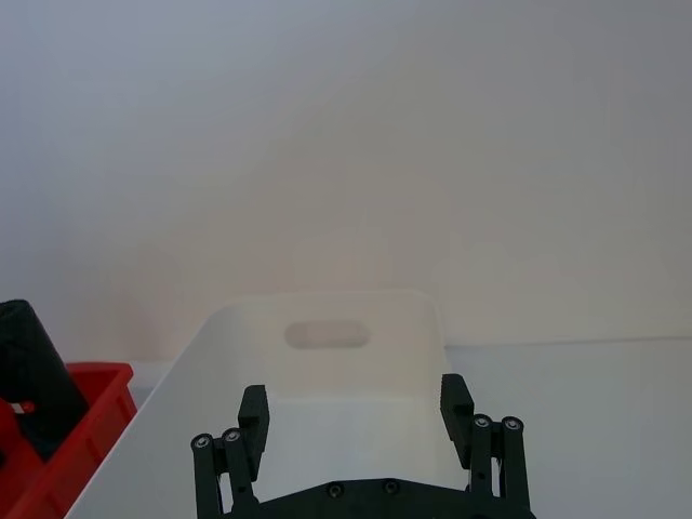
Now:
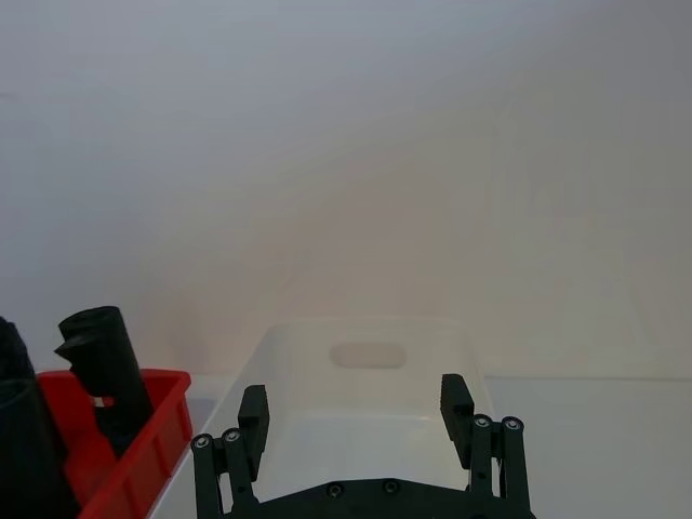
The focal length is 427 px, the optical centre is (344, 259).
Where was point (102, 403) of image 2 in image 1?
[21, 410]
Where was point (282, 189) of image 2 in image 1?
[219, 152]
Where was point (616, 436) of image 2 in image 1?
[597, 406]
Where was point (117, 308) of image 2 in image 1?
[26, 302]
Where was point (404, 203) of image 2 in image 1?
[358, 162]
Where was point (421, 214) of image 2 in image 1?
[378, 173]
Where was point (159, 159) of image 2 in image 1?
[74, 124]
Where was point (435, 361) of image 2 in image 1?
[399, 337]
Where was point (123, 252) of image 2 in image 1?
[52, 233]
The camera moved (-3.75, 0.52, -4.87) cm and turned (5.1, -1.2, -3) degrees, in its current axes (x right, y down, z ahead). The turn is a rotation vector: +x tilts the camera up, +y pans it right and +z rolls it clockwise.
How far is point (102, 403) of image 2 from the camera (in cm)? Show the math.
In image 1: (21, 410)
Lens distortion: small
Corrected for the turn = (21, 410) rotated by (-5.1, 1.2, 3) degrees = (16, 434)
Disparity in x = 16 - 102 = -86 px
Pixels from centre = 16 - 344 = -328 px
Depth = (focal length * move right - pixels from centre * move ahead) / disparity = (427 * (-3.75) - (-328) * (-4.87)) / (-86) = (-1601.25 - 1597.36) / (-86) = -3198.61 / (-86) = 37.2 cm
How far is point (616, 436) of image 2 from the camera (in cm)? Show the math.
In image 1: (597, 406)
Lens distortion: small
Corrected for the turn = (597, 406) rotated by (-5.1, 1.2, 3) degrees = (610, 466)
Disparity in y = 466 - 436 = 30 px
Pixels from centre = 466 - 259 = 207 px
Depth = (focal length * move down - pixels from centre * move ahead) / disparity = (427 * 0.52 - 207 * (-4.87)) / 30 = (222.04 - (-1008.09)) / 30 = 1230.13 / 30 = 41.0 cm
